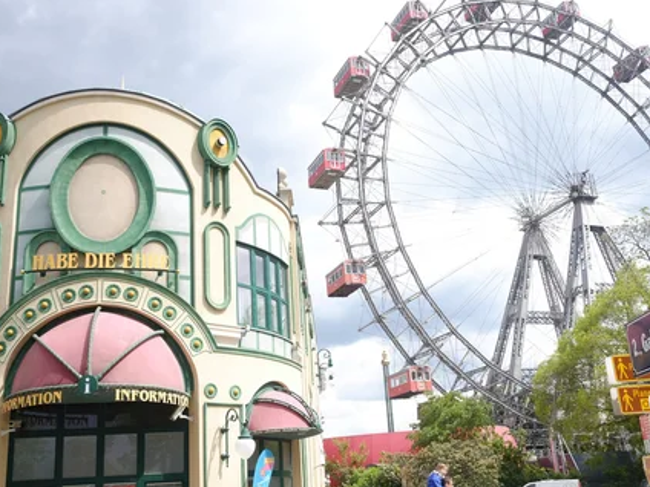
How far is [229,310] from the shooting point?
18.9 m

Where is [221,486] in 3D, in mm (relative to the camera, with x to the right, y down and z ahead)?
(-2294, 5384, 17015)

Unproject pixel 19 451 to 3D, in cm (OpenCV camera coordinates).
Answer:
(-677, 460, 1702)

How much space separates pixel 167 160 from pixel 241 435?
280 inches

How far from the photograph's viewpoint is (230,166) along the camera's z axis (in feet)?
65.8

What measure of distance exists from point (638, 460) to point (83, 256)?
36239 mm

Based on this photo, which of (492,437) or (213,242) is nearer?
(213,242)

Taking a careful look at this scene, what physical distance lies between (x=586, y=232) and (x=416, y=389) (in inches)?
624

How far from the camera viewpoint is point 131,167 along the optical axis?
1892cm

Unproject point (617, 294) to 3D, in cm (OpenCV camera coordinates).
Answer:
(1373, 242, 3622)

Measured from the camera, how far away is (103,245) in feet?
59.2

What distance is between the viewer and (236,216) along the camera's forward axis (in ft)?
65.1

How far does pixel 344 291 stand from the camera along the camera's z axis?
163 ft

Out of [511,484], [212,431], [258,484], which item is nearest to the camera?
[258,484]

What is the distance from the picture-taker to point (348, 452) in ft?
169

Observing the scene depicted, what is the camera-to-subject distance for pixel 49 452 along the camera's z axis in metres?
17.1

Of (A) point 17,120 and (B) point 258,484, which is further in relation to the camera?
(A) point 17,120

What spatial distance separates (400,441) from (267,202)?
35.8m

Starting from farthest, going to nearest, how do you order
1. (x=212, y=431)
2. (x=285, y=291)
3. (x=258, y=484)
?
1. (x=285, y=291)
2. (x=212, y=431)
3. (x=258, y=484)

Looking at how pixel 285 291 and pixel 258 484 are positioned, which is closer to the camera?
pixel 258 484

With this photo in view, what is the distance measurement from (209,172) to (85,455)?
24.4 ft

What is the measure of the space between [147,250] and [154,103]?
3.86 m

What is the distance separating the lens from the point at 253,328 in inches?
761
